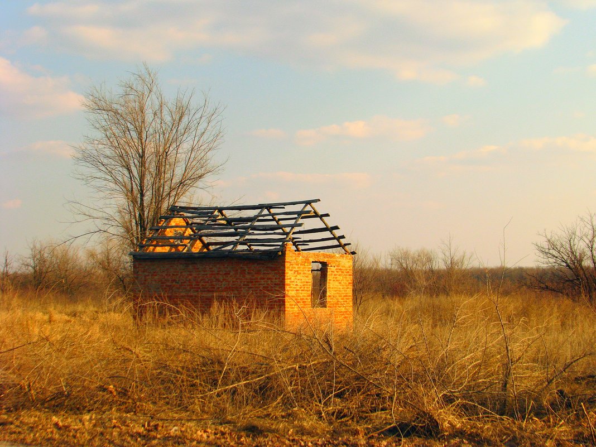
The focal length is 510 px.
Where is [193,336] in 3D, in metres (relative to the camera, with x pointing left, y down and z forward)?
(1.59, 1.73, 7.84)

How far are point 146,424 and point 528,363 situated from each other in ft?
17.4

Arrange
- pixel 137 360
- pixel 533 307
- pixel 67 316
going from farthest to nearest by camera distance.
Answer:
1. pixel 533 307
2. pixel 67 316
3. pixel 137 360

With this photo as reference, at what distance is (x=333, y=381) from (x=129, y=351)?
3.02 meters

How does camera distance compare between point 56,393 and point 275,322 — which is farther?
point 275,322

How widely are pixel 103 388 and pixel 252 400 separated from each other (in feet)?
6.78

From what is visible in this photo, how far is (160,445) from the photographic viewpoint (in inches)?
211

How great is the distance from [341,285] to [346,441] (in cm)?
954

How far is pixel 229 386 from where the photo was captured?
6.43 meters

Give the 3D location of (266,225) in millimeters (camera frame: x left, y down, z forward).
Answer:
(875, 62, 14258)

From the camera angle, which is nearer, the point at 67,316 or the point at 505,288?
the point at 67,316

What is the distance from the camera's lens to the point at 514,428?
18.8 ft

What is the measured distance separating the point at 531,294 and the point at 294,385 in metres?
17.4

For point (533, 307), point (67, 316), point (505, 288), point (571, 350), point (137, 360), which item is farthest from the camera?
point (505, 288)

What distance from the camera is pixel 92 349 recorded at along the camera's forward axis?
778 centimetres

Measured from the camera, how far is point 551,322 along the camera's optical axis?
43.5 feet

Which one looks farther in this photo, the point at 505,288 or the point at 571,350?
the point at 505,288

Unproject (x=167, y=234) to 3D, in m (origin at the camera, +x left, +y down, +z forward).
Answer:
(4.05, 0.35, 15.95)

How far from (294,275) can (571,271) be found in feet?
44.8

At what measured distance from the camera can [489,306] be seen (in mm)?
18703

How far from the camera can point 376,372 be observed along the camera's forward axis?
261 inches

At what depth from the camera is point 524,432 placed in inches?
220

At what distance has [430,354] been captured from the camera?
6.97 meters
